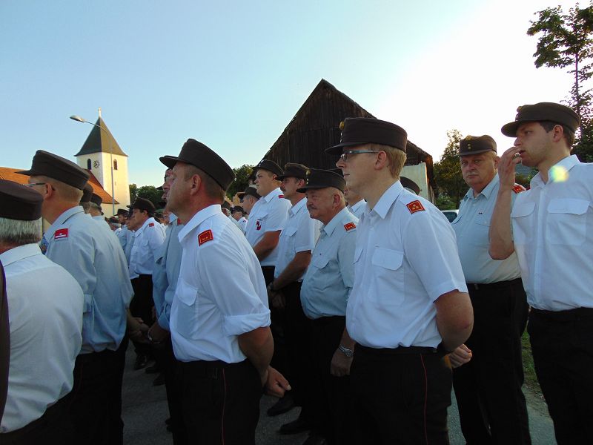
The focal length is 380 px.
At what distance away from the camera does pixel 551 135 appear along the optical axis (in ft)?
8.21

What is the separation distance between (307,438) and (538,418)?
219 cm

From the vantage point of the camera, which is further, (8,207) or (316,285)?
(316,285)

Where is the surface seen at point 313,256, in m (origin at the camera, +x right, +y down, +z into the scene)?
(0.15, 0.30, 3.41)

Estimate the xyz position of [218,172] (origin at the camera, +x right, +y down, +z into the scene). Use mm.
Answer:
(-495, -317, 2434)

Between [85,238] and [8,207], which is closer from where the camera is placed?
[8,207]

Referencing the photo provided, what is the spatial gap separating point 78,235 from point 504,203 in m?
3.12

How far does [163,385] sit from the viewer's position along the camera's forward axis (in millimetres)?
5348

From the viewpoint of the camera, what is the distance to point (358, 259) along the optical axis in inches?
89.1

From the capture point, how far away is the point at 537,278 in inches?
93.9

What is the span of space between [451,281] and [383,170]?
0.76 metres

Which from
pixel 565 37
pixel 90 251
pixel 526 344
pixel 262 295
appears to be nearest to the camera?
pixel 262 295

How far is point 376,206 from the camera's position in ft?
7.06

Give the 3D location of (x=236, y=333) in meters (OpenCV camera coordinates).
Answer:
(-0.31, 0.57, 1.99)

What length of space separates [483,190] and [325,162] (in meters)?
19.4

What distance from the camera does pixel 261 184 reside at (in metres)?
5.34

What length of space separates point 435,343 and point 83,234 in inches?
99.0

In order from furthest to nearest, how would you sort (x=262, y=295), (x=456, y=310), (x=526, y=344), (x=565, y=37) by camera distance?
(x=565, y=37)
(x=526, y=344)
(x=262, y=295)
(x=456, y=310)

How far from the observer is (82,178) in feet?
10.5

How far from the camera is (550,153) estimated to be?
8.21 feet

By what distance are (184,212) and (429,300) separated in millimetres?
1516

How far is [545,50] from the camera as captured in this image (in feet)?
53.9

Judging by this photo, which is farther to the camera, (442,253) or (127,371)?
(127,371)
